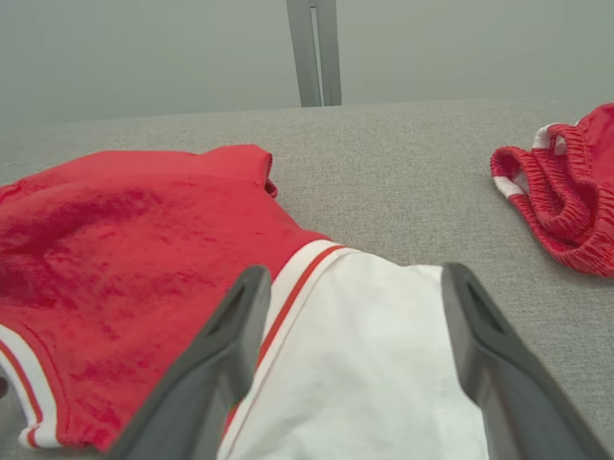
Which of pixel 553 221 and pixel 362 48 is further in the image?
pixel 362 48

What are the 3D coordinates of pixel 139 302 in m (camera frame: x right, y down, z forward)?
(-0.085, 0.037, 0.224)

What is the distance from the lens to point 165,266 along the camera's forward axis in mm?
226

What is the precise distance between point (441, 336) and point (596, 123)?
19.7 cm

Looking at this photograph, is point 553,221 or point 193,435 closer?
point 193,435

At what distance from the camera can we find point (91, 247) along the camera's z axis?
0.824ft

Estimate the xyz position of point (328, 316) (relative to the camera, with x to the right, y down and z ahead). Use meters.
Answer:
(0.010, 0.041, 0.200)

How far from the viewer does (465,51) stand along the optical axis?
713 mm

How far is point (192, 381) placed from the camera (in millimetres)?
76

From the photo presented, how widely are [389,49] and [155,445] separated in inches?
29.92

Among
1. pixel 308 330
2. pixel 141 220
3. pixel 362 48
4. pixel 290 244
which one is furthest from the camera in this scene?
pixel 362 48

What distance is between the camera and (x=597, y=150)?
27.6 cm

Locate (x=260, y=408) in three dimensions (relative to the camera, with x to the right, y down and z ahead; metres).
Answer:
(-0.020, 0.079, 0.189)

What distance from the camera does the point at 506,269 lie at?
0.823ft

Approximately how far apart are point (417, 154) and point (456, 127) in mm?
68

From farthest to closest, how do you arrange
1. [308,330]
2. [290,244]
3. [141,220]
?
[141,220], [290,244], [308,330]

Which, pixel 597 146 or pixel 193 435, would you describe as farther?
pixel 597 146

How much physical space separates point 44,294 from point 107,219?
0.057 metres

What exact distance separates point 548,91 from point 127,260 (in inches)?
30.11

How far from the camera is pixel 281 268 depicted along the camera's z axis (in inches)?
8.27

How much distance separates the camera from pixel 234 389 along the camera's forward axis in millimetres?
84

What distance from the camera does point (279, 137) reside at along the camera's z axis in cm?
41.6

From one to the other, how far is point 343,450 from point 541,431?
133mm
